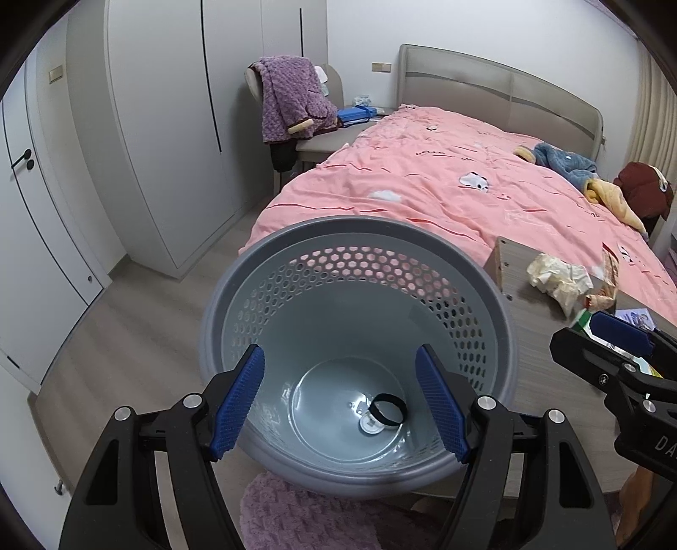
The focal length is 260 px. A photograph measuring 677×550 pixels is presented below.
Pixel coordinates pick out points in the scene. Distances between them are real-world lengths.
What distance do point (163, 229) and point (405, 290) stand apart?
1.12 metres

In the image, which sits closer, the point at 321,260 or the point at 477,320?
the point at 477,320

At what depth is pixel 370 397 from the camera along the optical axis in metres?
0.39

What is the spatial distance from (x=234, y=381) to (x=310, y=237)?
0.21 m

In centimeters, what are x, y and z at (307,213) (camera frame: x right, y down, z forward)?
(-7.0, -16.3, 54.6)

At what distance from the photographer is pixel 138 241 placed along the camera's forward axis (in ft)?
3.45

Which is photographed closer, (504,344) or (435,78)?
(504,344)

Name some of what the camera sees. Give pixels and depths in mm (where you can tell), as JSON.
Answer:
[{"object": "purple blanket", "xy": [290, 97], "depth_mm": 910}, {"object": "grey wastebasket", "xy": [356, 330], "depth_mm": 387}, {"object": "black ring", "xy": [388, 408]}, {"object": "bed", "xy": [444, 178], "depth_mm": 610}, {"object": "white wardrobe", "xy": [169, 127], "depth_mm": 772}]

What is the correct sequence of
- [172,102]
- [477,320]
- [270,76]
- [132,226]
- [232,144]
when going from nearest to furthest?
[477,320]
[172,102]
[270,76]
[132,226]
[232,144]

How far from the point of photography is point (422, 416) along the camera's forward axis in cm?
33.2

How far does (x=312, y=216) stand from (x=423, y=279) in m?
0.33

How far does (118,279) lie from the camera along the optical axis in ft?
3.81

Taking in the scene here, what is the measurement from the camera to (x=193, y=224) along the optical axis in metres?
1.13

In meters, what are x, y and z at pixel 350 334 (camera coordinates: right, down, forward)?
(0.016, 0.070, 0.394)

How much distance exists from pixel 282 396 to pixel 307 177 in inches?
20.05

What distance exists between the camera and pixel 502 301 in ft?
0.67

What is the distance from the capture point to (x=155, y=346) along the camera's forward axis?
889mm

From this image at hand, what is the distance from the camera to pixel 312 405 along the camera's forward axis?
0.38 m
